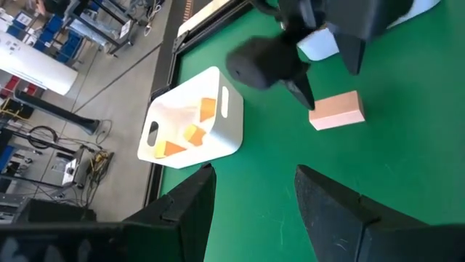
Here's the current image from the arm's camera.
Query: How much reach is still needed along the approach axis to get level with the pale tan block at (338,112)? (Unit: centimeters) Tell me briefly.
Result: 18.4 cm.
Query: Teleop check — nudging the hand 80 cm forward, would it still be short of the orange-yellow block at (194,133)?
Result: No
Query: What lateral offset do the fingertips have to make up to be aligned with the pale tan block at (338,112)? (Unit: centimeters) Tell me briefly.
Result: For the pale tan block at (338,112): 11.7 cm right.
Query: Determine the left-right offset of the orange-yellow block at (194,133) from the fingertips. (Unit: centimeters) Tell me briefly.
Result: 9.1 cm left, more or less.
